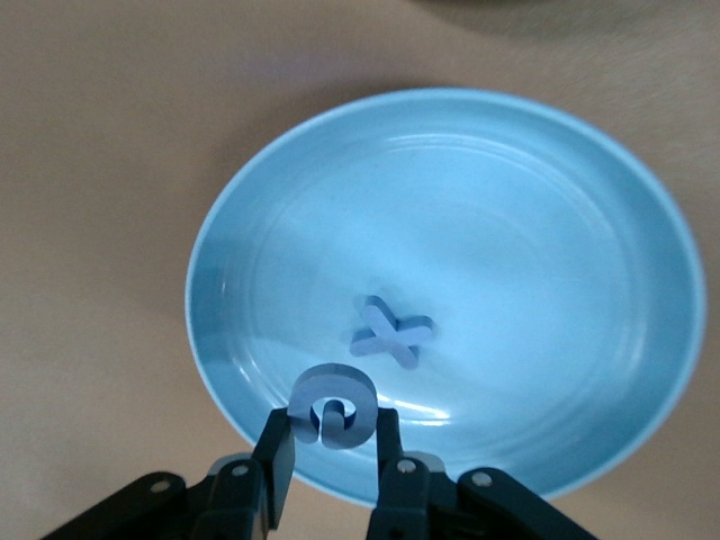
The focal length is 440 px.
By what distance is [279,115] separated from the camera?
0.164 m

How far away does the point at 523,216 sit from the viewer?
0.544 ft

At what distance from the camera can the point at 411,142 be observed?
155 mm

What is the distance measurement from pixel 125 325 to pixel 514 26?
0.709ft

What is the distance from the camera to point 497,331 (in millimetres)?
190

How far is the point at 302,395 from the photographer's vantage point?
0.467 ft

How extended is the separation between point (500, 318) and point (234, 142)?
0.432ft

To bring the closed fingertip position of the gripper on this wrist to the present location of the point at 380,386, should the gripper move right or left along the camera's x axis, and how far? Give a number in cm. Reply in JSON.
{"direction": "right", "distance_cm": 2.0}

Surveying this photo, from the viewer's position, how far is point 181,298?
8.17 inches

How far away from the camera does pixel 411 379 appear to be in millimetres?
206

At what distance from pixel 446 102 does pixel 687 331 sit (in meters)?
0.120

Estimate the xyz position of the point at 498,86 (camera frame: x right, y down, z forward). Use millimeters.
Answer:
(48, -65, 151)

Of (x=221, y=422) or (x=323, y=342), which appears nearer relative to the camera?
(x=323, y=342)

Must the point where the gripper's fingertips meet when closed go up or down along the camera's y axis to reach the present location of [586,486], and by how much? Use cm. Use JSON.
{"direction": "down", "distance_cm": 5.6}

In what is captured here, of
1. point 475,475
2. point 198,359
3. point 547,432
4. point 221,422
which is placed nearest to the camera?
point 475,475

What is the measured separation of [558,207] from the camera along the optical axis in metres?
0.162

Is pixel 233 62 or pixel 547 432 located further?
pixel 547 432

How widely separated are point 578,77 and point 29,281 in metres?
0.258

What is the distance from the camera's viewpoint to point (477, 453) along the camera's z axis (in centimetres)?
21.7

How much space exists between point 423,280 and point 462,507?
0.308ft

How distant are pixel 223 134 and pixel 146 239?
63 millimetres

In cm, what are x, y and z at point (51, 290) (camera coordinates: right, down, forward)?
(-15.5, 0.9, 21.5)

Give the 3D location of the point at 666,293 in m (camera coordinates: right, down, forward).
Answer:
(0.112, 0.008, 0.159)

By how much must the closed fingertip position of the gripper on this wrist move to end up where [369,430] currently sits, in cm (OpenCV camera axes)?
(1.3, -0.7, -1.8)

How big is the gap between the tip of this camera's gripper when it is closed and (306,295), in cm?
5.9

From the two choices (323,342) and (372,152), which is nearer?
(372,152)

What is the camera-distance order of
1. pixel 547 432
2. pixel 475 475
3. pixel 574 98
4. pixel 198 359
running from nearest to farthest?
pixel 475 475, pixel 574 98, pixel 198 359, pixel 547 432
